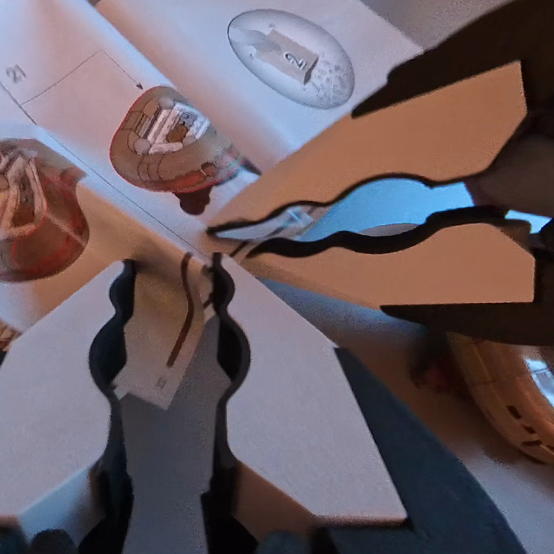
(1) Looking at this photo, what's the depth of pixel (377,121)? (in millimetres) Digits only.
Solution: 142
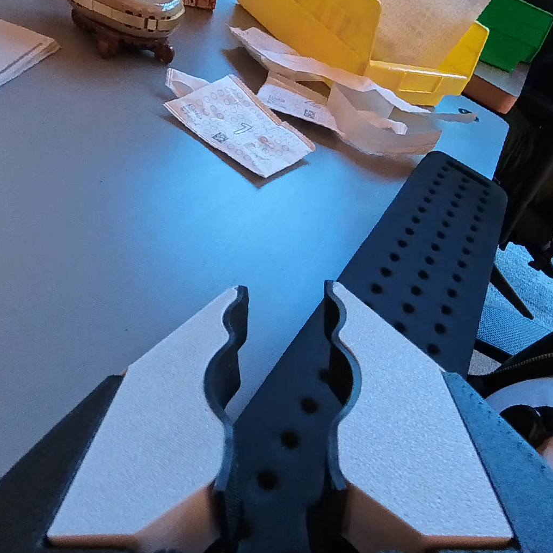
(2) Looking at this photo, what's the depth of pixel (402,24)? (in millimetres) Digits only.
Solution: 628
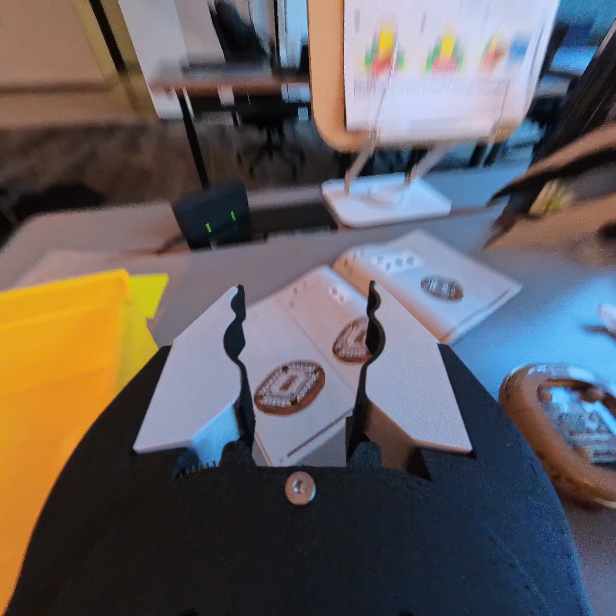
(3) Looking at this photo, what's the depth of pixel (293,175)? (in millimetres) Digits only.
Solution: 2362
